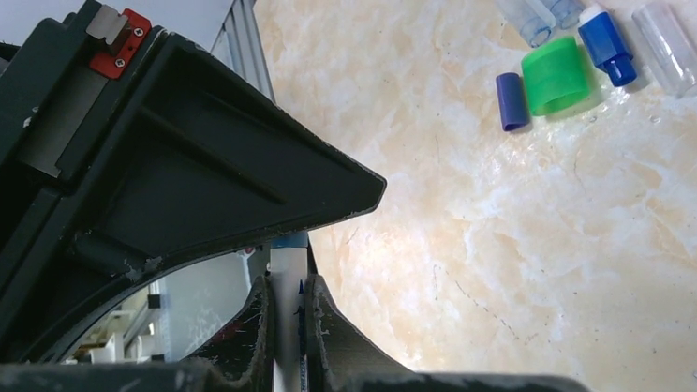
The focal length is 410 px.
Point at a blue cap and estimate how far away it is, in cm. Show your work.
Position in the image: (514, 114)
Edges: (507, 72), (517, 129)
Size in pixels = √((517 − 507)² + (129 − 72)²) = 58 px
Real size ≈ 3.2 cm
Depth = focal length × real size ÷ size in pixels = 410 × 3.2 ÷ 58 = 22.6 cm
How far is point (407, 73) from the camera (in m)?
0.296
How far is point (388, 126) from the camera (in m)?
0.311
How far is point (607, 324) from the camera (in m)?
0.185
